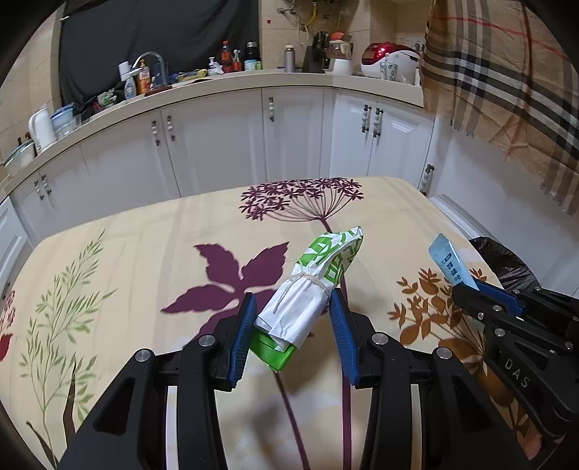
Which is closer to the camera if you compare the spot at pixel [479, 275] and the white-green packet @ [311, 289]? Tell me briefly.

Looks like the white-green packet @ [311, 289].

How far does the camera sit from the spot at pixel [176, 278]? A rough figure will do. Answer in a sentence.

It's about 186 millimeters away.

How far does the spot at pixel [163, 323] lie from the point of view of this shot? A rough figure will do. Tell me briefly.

Depth: 151 millimeters.

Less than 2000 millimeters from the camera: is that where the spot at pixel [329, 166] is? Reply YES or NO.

YES

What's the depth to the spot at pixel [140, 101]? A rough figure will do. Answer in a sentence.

I'd estimate 587 millimeters.

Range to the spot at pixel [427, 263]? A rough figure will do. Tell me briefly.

194 millimeters.

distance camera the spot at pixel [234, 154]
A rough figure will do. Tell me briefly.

Roughly 935 millimeters from the viewpoint.

